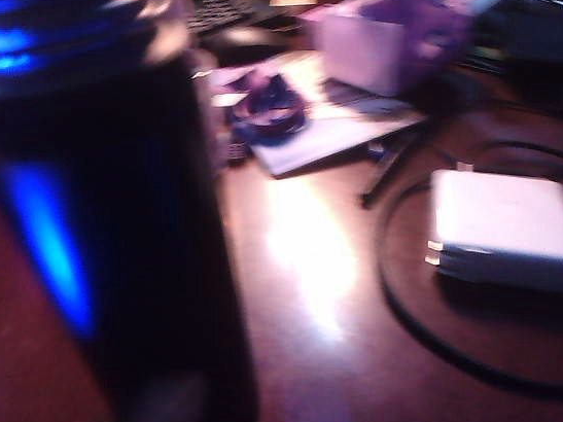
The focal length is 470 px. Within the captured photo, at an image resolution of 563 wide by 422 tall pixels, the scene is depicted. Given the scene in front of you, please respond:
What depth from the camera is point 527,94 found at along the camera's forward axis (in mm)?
449

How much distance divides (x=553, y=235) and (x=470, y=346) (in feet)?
0.27

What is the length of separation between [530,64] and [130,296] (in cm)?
44.2

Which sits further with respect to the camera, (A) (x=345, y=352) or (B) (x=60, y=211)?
(A) (x=345, y=352)

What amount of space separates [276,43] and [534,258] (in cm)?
38.2

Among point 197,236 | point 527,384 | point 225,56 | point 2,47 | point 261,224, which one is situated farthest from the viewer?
point 225,56

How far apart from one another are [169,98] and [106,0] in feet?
0.08

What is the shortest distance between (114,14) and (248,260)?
0.22m

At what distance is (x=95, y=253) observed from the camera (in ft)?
0.42

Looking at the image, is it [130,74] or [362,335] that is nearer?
[130,74]

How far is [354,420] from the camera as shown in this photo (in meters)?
0.22

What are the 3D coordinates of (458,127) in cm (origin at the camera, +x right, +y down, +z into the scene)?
(15.8, -7.5, 41.3)

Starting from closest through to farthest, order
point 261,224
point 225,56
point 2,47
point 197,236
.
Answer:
point 2,47 < point 197,236 < point 261,224 < point 225,56

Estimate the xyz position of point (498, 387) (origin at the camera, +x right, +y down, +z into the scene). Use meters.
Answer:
(0.106, 0.086, 0.229)

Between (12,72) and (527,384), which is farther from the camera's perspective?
(527,384)

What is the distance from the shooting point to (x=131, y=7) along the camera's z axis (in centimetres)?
10.5

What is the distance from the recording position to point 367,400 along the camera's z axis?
0.749ft

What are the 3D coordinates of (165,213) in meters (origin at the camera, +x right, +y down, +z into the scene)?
(-0.032, 0.001, 0.129)

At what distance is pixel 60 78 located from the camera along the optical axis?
100mm

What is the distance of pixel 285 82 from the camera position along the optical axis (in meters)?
0.44

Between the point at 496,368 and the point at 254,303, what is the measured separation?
0.434ft

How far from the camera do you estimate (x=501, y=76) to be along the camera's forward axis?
1.581 ft

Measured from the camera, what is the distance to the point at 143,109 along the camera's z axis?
0.367ft
